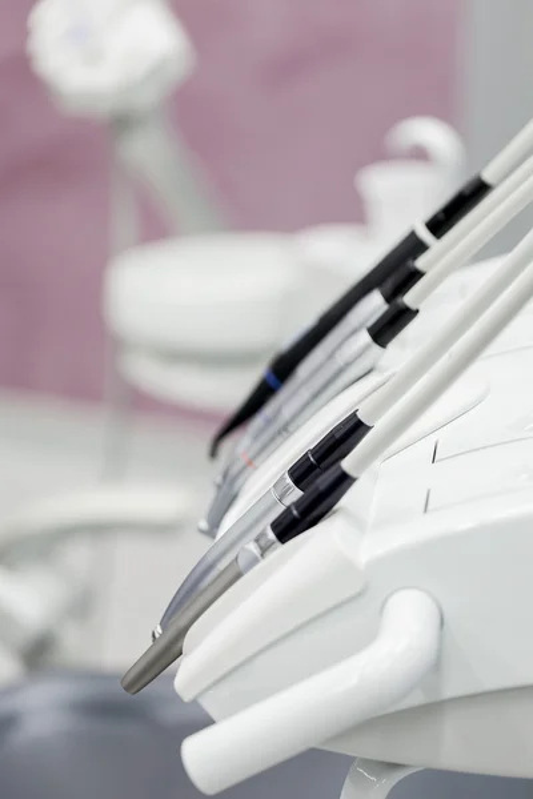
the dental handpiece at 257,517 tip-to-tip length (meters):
0.175
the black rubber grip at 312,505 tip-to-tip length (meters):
0.045
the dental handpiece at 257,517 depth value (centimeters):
81.8
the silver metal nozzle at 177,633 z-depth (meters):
0.802
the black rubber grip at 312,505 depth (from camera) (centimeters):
77.5
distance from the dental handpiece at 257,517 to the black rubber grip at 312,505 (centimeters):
5.1
